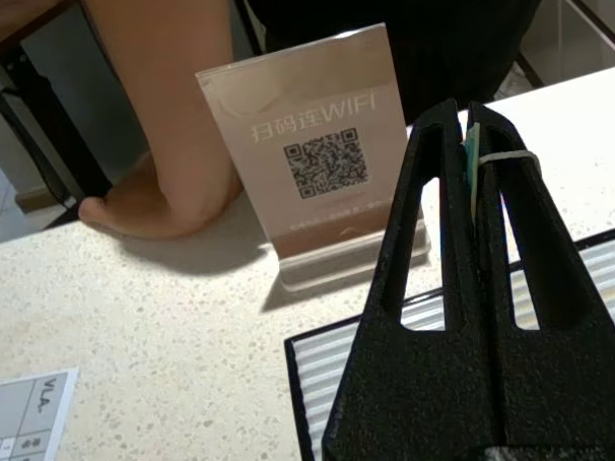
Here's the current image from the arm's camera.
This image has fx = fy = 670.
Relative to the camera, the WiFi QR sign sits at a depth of sixteen inches.
